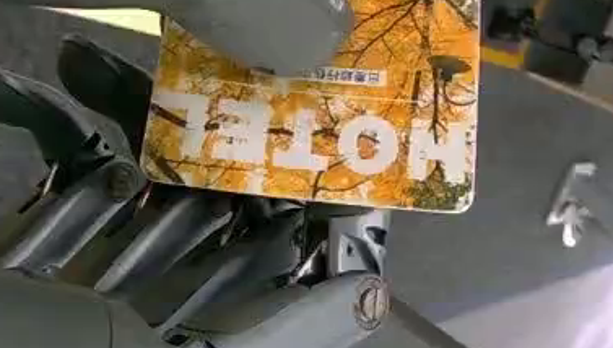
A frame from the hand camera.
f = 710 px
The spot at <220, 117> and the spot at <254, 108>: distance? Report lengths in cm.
Approx. 0.6 centimeters
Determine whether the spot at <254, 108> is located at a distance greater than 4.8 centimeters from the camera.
Yep
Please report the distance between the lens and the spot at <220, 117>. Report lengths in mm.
Approx. 120 millimeters
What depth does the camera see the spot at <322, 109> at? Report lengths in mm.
Approx. 120 millimeters
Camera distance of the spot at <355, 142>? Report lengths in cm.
Approx. 12.0 centimeters
